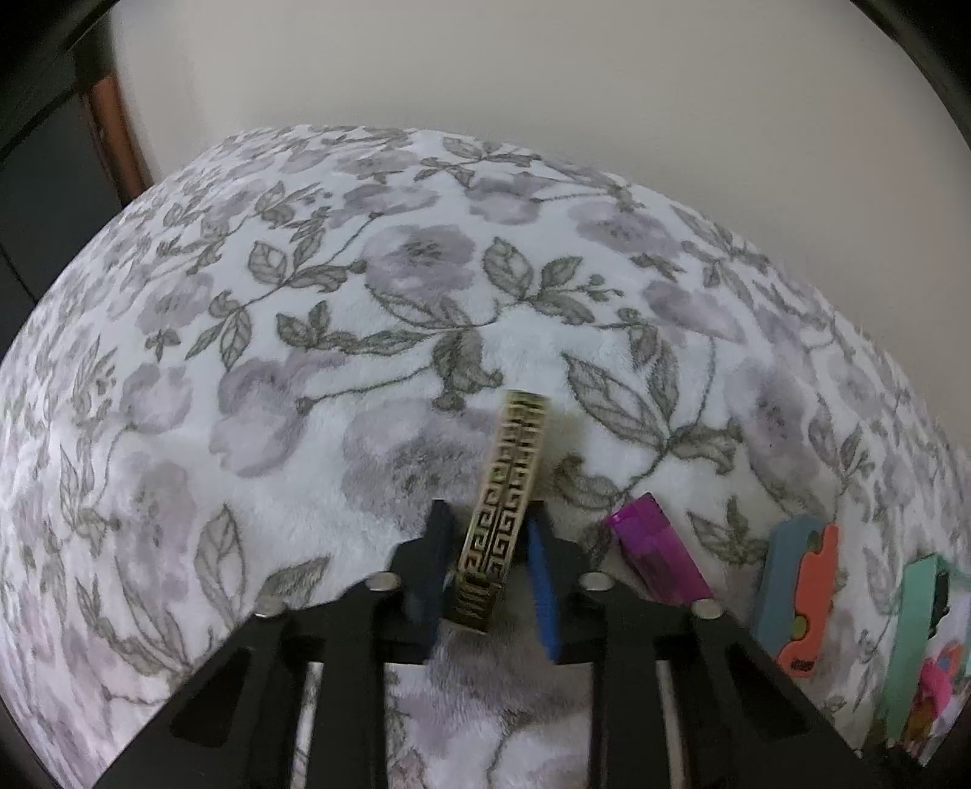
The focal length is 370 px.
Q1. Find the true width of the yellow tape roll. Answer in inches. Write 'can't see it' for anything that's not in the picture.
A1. can't see it

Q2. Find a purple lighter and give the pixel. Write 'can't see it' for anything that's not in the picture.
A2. (658, 558)

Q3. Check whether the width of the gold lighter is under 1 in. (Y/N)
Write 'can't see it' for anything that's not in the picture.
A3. Y

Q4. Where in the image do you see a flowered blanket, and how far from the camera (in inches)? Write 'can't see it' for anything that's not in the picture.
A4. (303, 377), 5.8 in

